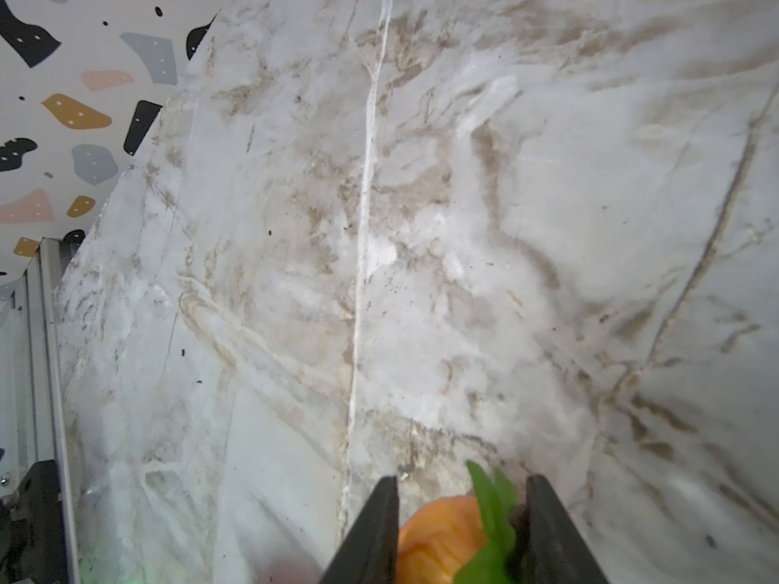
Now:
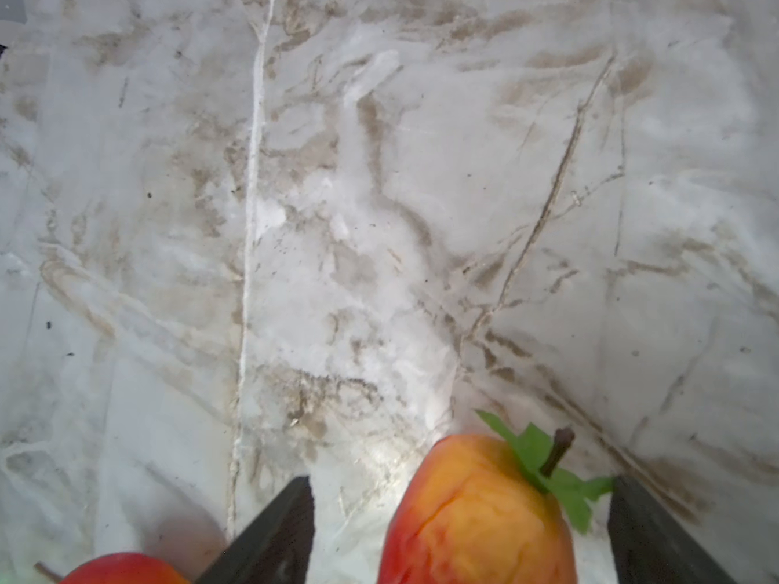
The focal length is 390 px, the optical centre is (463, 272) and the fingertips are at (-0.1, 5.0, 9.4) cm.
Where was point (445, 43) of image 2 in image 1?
[571, 62]
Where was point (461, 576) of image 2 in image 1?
out of view
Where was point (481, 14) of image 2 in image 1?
[614, 25]
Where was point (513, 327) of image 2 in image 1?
[669, 392]
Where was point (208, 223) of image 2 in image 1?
[322, 260]
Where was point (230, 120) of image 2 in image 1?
[344, 158]
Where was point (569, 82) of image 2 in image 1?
[735, 92]
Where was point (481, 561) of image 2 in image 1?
out of view
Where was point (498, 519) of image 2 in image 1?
out of view
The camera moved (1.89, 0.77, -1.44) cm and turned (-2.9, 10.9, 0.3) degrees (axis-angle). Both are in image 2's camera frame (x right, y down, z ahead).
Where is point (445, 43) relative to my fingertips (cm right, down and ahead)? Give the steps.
Match in image 1: (571, 62)
Lens distortion: small
With the camera's turn undone = (571, 62) rotated by (2.9, -10.9, -0.3) degrees = (495, 43)
Parallax in x = 495 - 445 = 50 px
Pixels from centre = 495 - 463 = 32 px
Depth = (focal length · move right - pixels from centre · move ahead) / parallax = (390 · 1.89 - 32 · (-1.44)) / 50 = (737.1 - (-46.08)) / 50 = 783.18 / 50 = 15.7 cm
Right of the camera ≈ -0.7 cm
Down from the camera ≈ -8.7 cm
Offset = (right, down, depth) - fingertips = (-0.7, -8.7, 15.7) - (-0.1, 5.0, 9.4) = (-0.6, -13.7, 6.3) cm
Between the fingers? no
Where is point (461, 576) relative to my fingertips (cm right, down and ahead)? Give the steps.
Match in image 1: out of view, so can't triangulate
Estimated depth ≈ 8.2 cm
Right of the camera ≈ 0.0 cm
Down from the camera ≈ 6.0 cm
Offset = (right, down, depth) - fingertips = (0.0, 6.0, 8.2) - (-0.1, 5.0, 9.4) = (0.1, 1.0, -1.2) cm
Between the fingers? yes
